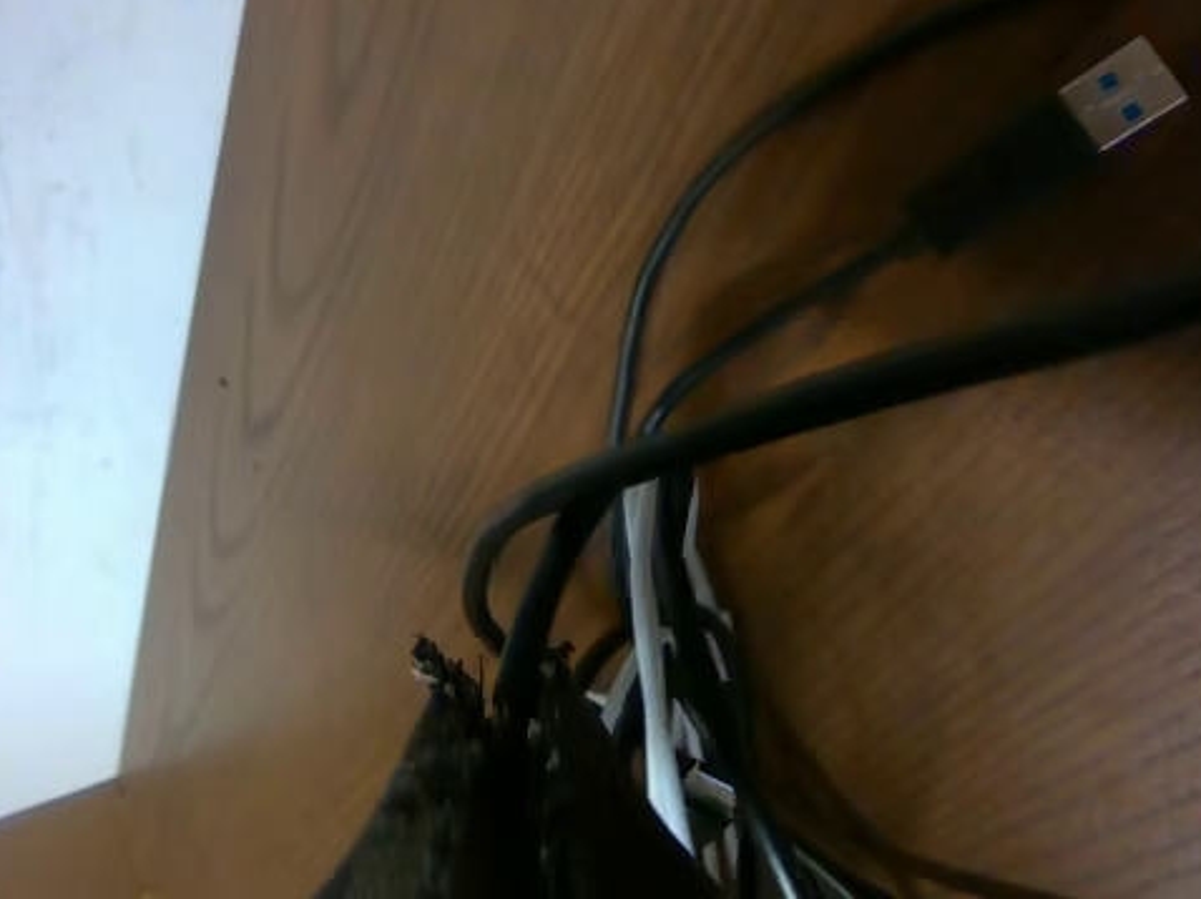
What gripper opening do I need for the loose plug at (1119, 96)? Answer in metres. 0.015 metres.
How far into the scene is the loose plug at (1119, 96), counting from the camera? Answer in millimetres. 132 millimetres.
